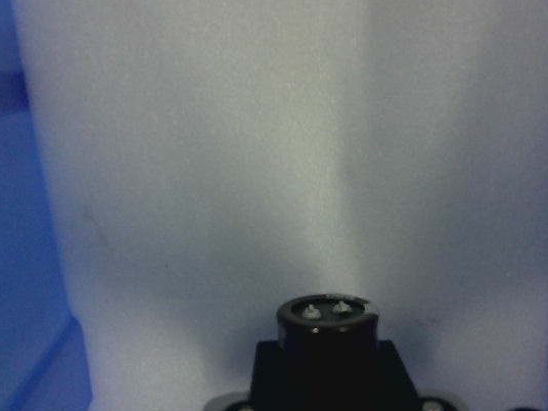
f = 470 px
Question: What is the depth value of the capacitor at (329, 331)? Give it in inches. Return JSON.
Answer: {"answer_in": 5.3}

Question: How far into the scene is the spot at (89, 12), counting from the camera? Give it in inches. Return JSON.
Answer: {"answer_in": 5.8}

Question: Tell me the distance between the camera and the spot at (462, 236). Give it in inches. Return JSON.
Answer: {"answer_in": 6.6}

